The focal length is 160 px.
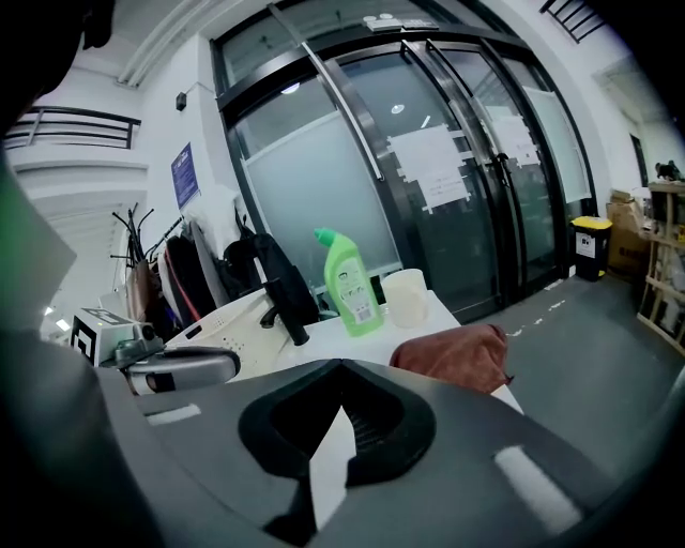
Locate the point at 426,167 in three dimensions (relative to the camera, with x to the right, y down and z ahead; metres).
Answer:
(0.561, -0.744, 0.893)

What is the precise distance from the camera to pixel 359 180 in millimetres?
1026

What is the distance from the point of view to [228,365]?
120mm

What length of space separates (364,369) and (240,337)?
28.7 centimetres

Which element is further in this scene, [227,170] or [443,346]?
[227,170]

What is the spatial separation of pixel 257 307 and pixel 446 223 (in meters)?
1.203

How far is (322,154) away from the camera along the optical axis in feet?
3.281

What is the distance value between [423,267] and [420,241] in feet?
0.597

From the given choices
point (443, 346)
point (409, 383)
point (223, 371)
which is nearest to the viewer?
point (409, 383)

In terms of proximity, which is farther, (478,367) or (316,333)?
(316,333)

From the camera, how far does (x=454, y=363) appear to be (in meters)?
0.165

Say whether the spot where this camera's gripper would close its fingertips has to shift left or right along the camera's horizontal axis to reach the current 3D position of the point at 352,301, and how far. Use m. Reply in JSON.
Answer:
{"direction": "right", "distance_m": 0.027}

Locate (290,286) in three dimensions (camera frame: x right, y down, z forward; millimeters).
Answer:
(-215, 34, 648)

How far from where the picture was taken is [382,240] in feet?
3.681

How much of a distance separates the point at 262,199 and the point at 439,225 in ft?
4.400

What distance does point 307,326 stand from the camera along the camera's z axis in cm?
46.1

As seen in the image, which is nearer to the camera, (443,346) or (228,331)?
(443,346)

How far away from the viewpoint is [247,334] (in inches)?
11.52

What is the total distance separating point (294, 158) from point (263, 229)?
0.595 meters

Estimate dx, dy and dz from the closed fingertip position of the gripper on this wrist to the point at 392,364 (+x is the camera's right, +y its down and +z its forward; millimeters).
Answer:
(90, 93, 142)

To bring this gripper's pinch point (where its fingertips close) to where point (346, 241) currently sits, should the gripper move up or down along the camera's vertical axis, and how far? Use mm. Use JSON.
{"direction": "up", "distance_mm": 123}

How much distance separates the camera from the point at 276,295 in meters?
0.368

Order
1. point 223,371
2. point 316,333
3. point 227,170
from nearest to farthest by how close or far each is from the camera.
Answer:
point 223,371 < point 316,333 < point 227,170

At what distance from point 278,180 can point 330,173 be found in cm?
40.5

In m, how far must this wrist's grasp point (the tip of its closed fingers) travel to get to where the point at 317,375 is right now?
0.024

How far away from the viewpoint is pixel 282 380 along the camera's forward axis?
6.9 centimetres

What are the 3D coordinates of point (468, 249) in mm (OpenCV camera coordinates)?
(922, -208, 1010)
